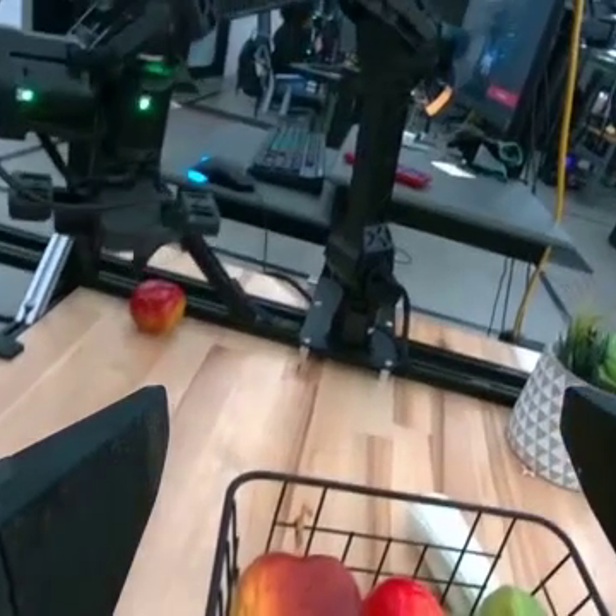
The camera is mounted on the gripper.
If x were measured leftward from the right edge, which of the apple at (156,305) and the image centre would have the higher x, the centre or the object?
The object.

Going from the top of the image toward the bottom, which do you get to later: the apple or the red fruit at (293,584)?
The red fruit.

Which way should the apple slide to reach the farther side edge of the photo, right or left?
Right.

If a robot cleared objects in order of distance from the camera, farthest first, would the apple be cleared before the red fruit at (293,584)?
Yes.

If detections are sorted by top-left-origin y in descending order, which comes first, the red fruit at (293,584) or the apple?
The red fruit.

